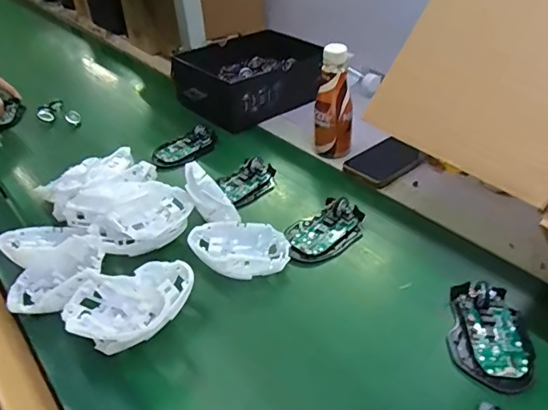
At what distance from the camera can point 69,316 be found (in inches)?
17.45

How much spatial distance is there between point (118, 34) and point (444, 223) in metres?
0.970

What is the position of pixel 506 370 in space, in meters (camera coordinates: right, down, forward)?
(0.207, 0.147, 0.409)

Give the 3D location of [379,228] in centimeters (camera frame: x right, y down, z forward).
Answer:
(13.1, 2.9, 57.2)

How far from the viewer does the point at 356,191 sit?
0.640 metres

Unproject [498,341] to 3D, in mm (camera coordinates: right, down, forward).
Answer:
(210, 128, 431)

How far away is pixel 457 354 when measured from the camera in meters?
0.432

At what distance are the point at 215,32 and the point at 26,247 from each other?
60.8 cm

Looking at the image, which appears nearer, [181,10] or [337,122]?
[337,122]

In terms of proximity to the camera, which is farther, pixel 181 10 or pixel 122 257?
pixel 181 10

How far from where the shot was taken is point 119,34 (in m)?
1.187

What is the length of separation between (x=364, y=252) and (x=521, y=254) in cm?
17.9

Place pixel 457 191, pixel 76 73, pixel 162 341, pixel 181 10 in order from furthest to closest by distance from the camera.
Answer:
pixel 76 73 → pixel 181 10 → pixel 457 191 → pixel 162 341

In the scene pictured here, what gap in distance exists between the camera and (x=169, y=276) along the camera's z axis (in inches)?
19.28

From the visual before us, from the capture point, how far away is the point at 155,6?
0.939m

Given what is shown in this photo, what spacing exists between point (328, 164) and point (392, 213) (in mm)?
134

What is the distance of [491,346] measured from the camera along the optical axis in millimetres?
428

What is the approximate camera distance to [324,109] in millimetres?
656

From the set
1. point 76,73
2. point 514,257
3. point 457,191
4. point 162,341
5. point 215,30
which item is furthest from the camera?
point 76,73

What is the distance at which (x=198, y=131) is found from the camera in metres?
0.753

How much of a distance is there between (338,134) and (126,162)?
301 mm

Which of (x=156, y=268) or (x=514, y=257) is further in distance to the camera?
(x=514, y=257)

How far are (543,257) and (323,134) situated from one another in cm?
32.4
